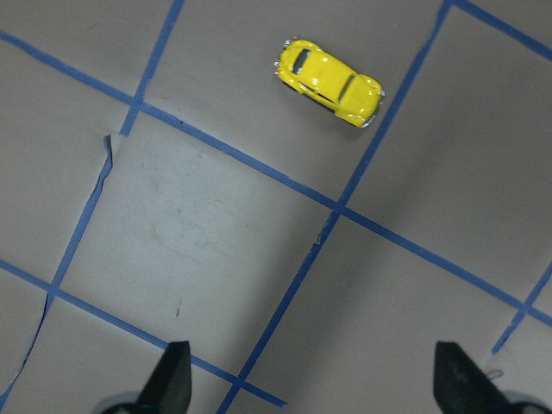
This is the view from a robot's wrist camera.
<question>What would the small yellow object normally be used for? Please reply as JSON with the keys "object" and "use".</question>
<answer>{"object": "toy car", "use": "playing with or displaying as a collectible"}</answer>
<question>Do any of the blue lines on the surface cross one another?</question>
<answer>Yes, the blue lines cross each other in several places.</answer>
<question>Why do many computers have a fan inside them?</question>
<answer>A fan moves air through the computer to carry heat away and keep its parts from overheating.</answer>
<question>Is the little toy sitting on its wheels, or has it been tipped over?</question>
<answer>It is sitting upright on its wheels.</answer>
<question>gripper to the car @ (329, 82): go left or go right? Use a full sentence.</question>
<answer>With the gripper as reference, the car @ (329, 82) sits to the right.</answer>
